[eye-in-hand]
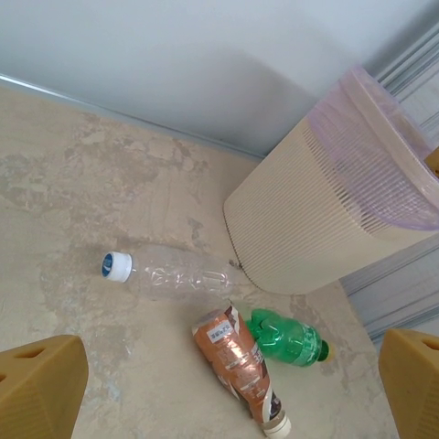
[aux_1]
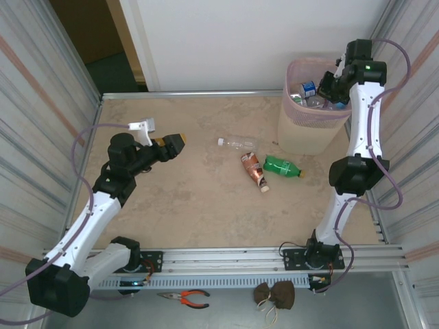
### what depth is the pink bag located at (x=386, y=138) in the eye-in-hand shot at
about 40.3 centimetres

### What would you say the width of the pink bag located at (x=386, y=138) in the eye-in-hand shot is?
about 23.7 centimetres

